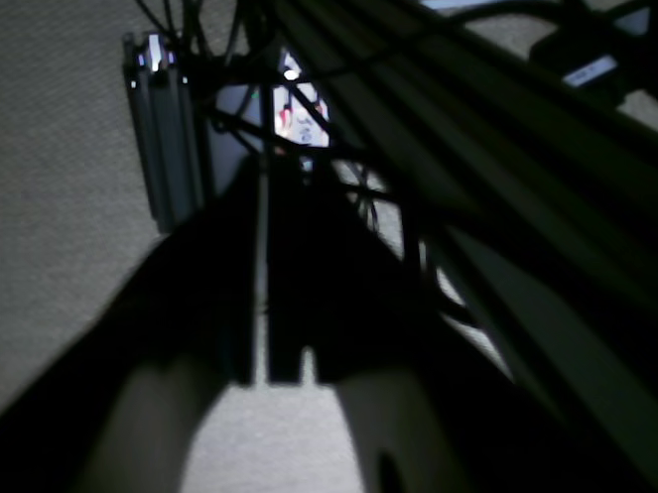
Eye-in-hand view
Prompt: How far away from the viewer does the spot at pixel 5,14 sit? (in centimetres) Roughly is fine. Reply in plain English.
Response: That's 49 cm.

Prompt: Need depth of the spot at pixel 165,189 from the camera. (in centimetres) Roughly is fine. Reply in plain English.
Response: That's 59 cm.

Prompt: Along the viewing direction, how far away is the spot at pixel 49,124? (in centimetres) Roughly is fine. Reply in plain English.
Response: Its depth is about 56 cm.

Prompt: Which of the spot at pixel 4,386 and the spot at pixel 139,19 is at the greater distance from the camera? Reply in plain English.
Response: That's the spot at pixel 4,386.

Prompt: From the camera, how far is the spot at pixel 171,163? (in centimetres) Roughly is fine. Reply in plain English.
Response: I'd say 58 cm.

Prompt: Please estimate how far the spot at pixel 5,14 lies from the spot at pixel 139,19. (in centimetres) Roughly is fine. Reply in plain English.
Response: They're about 13 cm apart.

